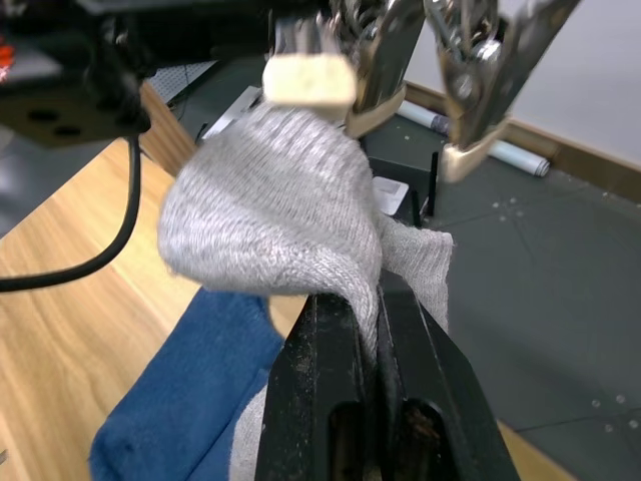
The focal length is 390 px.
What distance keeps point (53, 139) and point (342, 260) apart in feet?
0.340

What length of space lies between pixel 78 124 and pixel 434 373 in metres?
0.121

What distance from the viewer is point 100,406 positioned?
0.301 m

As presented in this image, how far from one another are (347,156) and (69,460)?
323 mm

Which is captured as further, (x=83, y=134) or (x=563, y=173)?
(x=563, y=173)

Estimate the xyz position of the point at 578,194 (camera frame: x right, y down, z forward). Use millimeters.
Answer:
(673, -116, 1015)

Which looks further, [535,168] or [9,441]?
[535,168]

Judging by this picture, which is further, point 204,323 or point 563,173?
point 563,173

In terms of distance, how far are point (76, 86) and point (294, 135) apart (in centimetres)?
6.1

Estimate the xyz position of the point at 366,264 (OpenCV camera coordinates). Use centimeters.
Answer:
(0.9, 0.5, 7.9)

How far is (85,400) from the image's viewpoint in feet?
1.009

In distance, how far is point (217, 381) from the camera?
0.291 metres

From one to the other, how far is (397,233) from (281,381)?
6.5 cm

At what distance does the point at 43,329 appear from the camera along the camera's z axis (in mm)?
357

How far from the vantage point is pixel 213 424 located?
0.269 m

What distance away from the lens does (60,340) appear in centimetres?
34.6

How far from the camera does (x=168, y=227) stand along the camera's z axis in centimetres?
9.3

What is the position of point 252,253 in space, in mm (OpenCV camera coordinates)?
(-14, 3, 79)

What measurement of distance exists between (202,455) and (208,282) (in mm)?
217

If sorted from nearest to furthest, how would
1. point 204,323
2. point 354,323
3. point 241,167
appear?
point 354,323 → point 241,167 → point 204,323

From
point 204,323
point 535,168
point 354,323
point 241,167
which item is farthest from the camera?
point 535,168

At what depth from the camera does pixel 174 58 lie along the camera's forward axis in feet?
0.419

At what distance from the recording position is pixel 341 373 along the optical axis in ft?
0.199
